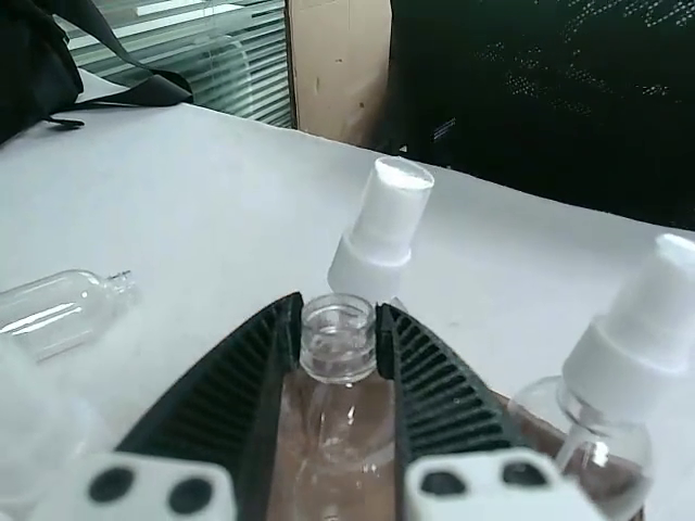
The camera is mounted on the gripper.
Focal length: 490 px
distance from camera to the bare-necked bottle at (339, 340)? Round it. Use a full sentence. The bare-necked bottle at (339, 340) sits 14 centimeters from the camera.
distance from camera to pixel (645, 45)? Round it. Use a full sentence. Pixel (645, 45) sits 37 centimeters from the camera.
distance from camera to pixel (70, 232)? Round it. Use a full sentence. Pixel (70, 232) sits 39 centimeters from the camera.
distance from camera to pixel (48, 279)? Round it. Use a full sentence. Pixel (48, 279) sits 34 centimeters from the camera.
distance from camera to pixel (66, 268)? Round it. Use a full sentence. Pixel (66, 268) sits 35 centimeters from the camera.
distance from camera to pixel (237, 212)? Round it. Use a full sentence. Pixel (237, 212) sits 42 centimeters from the camera.
